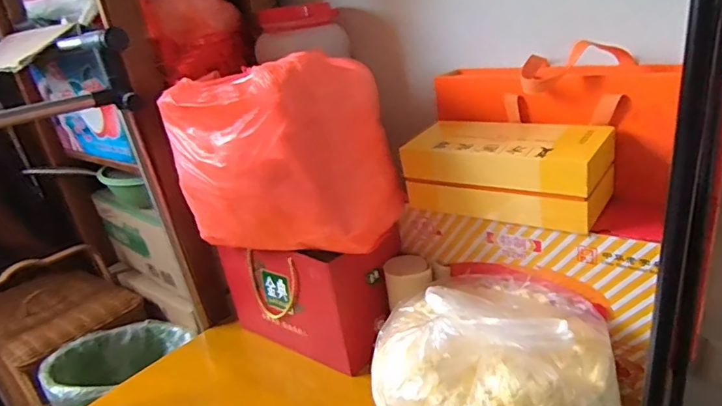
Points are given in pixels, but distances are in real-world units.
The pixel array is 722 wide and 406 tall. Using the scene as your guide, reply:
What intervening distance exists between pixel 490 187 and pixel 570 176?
0.108 meters

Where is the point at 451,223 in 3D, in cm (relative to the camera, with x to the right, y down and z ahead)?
(13.9, 3.1, 74.6)

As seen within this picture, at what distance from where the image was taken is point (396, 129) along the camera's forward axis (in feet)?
3.270

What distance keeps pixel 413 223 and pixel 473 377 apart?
0.989 feet

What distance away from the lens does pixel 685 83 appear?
1.080 feet

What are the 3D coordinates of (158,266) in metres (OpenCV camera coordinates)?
(-0.474, 0.155, 1.233)

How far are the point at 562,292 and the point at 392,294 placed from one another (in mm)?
265

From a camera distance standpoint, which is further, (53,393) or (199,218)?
(53,393)

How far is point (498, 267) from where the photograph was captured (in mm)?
733

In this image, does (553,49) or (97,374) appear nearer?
(553,49)

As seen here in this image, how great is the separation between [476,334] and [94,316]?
1008 mm

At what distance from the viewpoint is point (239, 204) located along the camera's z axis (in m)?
0.739

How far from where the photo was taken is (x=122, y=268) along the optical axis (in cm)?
141.1

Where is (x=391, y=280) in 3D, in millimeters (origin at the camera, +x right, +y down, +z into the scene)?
(50, 125, 793)

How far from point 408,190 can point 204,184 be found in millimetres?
300

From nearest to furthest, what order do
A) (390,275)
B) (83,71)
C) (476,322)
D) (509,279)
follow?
(476,322) → (509,279) → (390,275) → (83,71)

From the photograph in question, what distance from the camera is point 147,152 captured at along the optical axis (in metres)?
0.910

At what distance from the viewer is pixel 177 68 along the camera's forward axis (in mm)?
929

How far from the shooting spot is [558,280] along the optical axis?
0.672 metres

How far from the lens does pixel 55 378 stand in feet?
3.356

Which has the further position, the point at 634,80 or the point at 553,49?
the point at 553,49

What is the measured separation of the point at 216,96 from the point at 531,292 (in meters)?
0.512

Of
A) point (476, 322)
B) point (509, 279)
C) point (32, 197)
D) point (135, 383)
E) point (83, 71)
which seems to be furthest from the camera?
point (32, 197)
